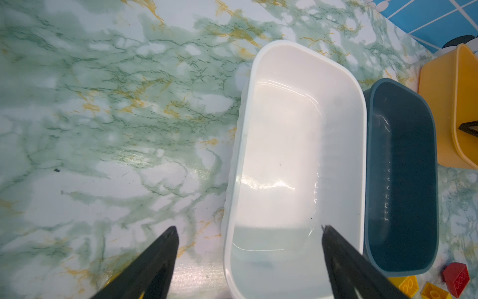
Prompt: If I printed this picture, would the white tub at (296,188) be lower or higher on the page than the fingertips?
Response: higher

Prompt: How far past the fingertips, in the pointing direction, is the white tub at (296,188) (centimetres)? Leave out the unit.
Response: 12

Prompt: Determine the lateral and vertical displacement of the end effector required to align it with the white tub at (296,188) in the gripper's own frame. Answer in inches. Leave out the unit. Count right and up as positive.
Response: 3, -3

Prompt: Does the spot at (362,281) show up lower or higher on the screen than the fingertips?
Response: lower

